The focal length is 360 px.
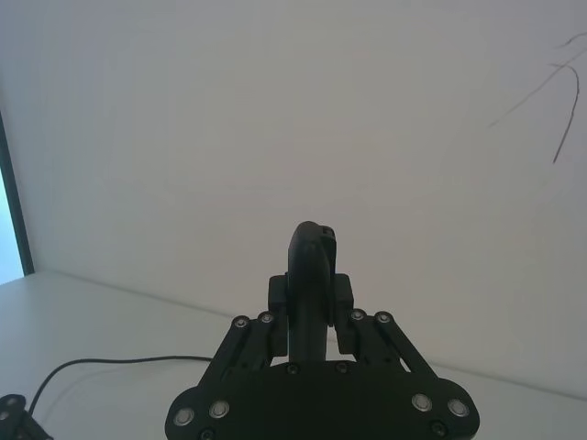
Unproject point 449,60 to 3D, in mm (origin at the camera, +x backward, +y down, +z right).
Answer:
(-424, -189, 183)

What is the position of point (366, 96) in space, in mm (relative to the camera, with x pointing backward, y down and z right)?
(-470, -161, 93)

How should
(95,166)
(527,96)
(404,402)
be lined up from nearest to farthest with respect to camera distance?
1. (404,402)
2. (527,96)
3. (95,166)

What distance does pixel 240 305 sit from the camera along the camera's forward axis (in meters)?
0.655

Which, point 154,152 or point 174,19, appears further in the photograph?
point 154,152

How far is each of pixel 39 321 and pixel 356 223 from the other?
1.871 ft

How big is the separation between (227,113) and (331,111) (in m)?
0.164

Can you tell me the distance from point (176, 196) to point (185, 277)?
6.24 inches

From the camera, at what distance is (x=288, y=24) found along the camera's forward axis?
1.570 feet

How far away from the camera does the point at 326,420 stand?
9.5 cm

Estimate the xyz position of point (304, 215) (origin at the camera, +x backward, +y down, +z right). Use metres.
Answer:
(-0.553, -0.006, 0.015)

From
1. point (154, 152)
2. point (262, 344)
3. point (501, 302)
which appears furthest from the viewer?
point (154, 152)

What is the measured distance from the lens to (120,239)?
719 millimetres

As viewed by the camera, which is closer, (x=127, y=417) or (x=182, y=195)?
(x=127, y=417)

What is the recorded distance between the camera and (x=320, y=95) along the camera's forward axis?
491mm

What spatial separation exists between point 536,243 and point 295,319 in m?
0.419

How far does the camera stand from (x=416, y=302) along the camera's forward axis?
528 mm

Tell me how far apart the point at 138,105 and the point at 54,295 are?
417 mm

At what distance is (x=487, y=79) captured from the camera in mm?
416

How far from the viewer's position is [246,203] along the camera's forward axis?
58.6 cm

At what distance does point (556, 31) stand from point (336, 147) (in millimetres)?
272

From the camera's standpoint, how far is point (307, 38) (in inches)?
18.71

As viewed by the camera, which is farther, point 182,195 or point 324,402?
point 182,195
